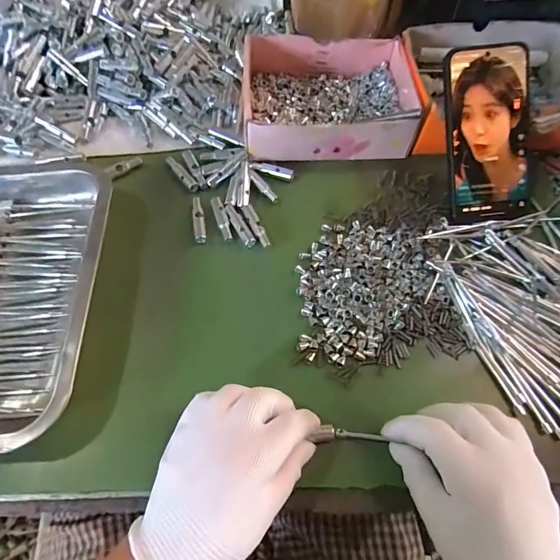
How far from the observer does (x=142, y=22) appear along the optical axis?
449 millimetres

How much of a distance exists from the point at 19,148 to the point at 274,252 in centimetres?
31.4

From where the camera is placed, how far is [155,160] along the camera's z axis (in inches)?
16.19

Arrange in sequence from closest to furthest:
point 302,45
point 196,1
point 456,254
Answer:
point 456,254
point 302,45
point 196,1

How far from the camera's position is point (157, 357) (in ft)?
1.049

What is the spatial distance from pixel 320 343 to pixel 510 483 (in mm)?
155

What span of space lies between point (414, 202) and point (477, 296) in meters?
0.114

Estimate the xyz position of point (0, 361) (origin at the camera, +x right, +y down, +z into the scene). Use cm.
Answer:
(-23.5, 6.9, 31.3)

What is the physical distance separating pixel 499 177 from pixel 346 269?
174 mm

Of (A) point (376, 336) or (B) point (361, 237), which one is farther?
(B) point (361, 237)

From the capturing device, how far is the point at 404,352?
0.314 meters

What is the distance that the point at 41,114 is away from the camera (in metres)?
0.427

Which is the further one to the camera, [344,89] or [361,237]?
[344,89]

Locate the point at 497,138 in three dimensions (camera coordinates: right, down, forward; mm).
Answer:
(206, -134, 353)

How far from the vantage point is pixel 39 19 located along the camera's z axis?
426mm

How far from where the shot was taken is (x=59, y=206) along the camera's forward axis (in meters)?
0.383

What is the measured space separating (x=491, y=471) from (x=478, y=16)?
47.3 centimetres

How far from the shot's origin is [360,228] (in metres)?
0.367

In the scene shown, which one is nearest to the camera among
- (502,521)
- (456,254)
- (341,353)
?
(502,521)

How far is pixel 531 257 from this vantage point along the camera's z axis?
336 millimetres

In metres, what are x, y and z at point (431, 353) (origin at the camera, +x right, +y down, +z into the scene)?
(0.128, 0.062, 0.314)

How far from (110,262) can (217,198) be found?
0.123 metres

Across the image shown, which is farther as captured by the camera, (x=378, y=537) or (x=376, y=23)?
(x=376, y=23)
